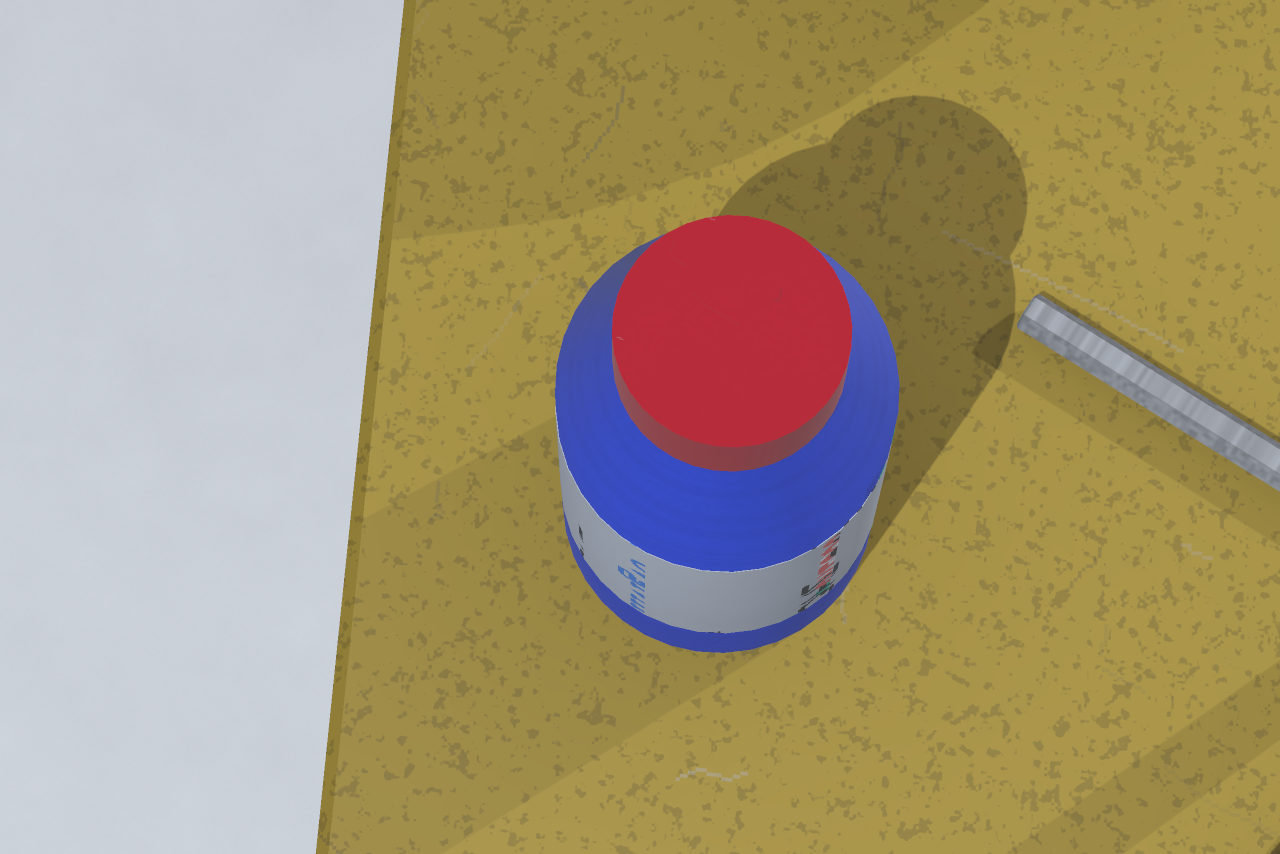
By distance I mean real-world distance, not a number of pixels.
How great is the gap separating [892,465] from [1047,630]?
0.033 meters

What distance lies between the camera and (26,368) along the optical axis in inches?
58.30

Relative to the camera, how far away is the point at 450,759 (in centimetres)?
62.9

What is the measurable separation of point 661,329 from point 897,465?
101 millimetres

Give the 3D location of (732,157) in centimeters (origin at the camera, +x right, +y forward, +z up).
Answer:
(1.4, 65.1, 4.0)

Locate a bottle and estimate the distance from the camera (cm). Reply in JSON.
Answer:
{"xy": [723, 433], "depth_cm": 54.4}

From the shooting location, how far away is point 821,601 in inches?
24.55

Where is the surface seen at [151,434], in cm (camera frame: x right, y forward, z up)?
(-16.4, 147.5, -0.3)

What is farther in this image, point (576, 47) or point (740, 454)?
point (576, 47)

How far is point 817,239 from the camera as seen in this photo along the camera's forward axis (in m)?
0.648

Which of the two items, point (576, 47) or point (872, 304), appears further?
point (576, 47)

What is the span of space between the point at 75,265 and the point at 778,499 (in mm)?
952

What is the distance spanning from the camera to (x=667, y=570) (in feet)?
1.917

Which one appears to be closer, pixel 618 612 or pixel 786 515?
pixel 786 515

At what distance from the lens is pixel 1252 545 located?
2.090ft

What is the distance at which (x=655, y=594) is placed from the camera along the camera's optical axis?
1.977 feet

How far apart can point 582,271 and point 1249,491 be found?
0.337 ft

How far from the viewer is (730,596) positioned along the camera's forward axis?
594mm
